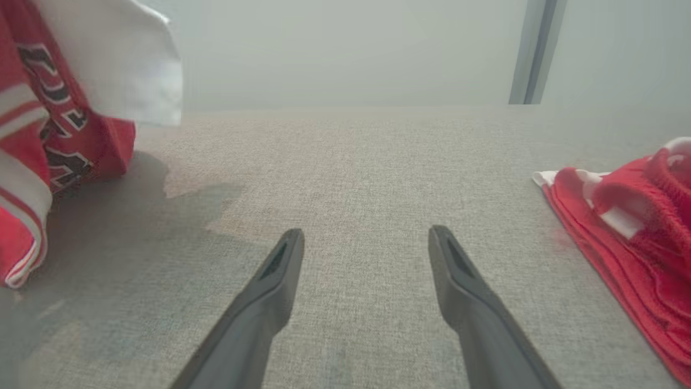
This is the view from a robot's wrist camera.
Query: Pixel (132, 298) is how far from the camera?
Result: 17.9cm
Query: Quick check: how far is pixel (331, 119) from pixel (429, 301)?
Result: 24.1cm
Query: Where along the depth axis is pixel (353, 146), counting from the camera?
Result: 28.0cm
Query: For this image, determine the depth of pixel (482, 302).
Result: 7.2cm
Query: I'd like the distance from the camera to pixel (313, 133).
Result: 31.4cm
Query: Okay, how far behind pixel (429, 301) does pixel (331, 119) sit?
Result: 19.1cm
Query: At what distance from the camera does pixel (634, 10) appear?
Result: 46.0cm
